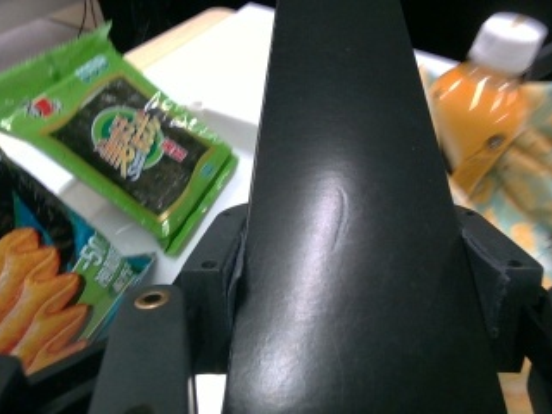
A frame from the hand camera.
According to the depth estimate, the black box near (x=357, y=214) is 8.6 cm from the camera.
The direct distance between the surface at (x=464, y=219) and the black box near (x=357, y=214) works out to 2.7 cm.
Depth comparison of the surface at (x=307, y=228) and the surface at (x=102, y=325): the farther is the surface at (x=102, y=325).
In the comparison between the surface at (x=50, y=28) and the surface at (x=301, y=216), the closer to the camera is the surface at (x=301, y=216).
